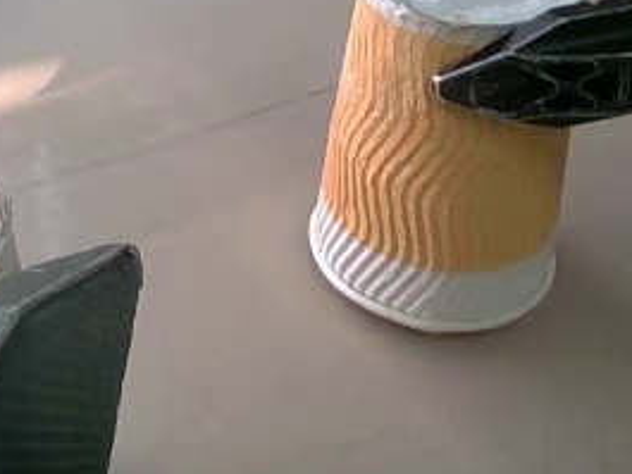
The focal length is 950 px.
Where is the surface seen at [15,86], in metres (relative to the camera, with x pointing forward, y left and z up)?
(0.341, 0.106, 0.053)

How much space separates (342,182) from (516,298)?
0.184 ft

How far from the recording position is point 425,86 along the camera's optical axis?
216 mm

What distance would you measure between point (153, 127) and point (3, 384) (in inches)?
10.17

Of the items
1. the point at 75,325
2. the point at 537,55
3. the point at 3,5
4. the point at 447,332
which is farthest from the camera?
the point at 3,5

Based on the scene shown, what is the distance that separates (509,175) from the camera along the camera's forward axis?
0.226 metres

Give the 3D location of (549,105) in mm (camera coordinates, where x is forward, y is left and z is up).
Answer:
(210, -53, 30)

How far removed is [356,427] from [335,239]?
59 mm

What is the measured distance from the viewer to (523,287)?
0.822 feet

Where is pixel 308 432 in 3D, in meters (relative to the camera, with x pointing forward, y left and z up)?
(0.221, 0.001, -0.046)

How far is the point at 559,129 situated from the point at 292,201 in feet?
0.305

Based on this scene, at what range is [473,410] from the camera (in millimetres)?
228

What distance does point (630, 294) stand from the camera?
0.263m

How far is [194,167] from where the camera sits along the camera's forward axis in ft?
1.003

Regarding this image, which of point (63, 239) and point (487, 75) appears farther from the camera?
point (63, 239)

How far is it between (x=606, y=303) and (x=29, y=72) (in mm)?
220

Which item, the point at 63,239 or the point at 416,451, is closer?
the point at 416,451

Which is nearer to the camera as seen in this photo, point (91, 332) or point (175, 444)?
point (91, 332)

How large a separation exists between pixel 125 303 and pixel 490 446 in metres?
0.140

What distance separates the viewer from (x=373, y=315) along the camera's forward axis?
0.253 meters

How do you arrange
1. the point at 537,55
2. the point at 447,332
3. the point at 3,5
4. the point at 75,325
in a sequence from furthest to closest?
the point at 3,5, the point at 447,332, the point at 537,55, the point at 75,325

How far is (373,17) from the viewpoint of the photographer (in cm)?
22.2

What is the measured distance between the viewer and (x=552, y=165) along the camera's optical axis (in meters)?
0.235
